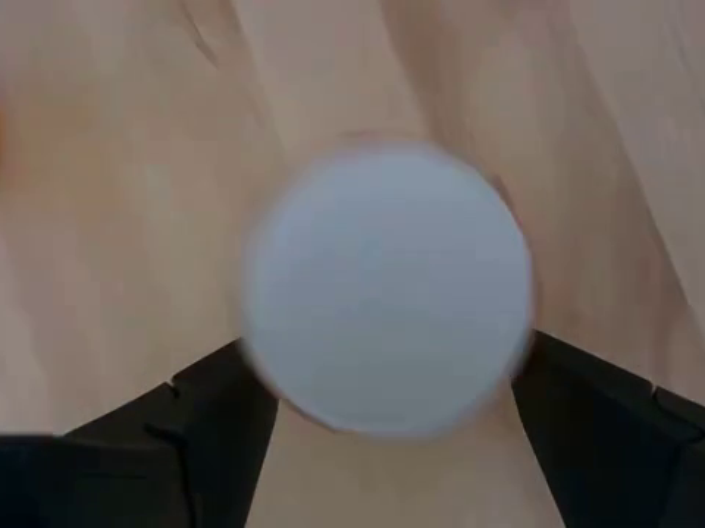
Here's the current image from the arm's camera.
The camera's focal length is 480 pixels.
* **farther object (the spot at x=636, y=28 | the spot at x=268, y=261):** The spot at x=636, y=28.
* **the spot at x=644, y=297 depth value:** 5.5 inches.
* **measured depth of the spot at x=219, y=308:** 5.8 inches.
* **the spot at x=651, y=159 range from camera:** 5.5 inches.
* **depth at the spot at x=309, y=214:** 3.2 inches.
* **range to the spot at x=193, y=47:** 6.0 inches.
